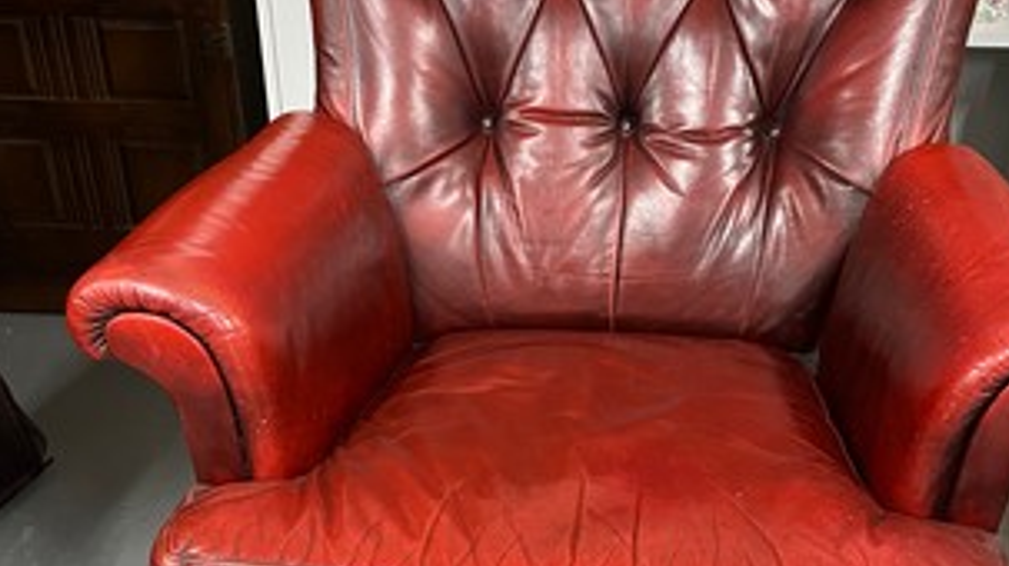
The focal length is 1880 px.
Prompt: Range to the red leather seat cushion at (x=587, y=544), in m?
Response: Approximately 1.412 metres

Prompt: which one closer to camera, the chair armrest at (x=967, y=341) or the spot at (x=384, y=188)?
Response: The chair armrest at (x=967, y=341)

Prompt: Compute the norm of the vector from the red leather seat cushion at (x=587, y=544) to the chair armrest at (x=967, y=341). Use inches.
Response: Approximately 12.7 inches

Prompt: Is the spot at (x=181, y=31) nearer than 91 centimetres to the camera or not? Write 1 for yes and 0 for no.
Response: 0

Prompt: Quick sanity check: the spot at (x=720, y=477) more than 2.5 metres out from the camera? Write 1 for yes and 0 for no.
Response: 0

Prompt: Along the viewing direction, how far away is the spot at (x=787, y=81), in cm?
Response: Approximately 172.7 centimetres

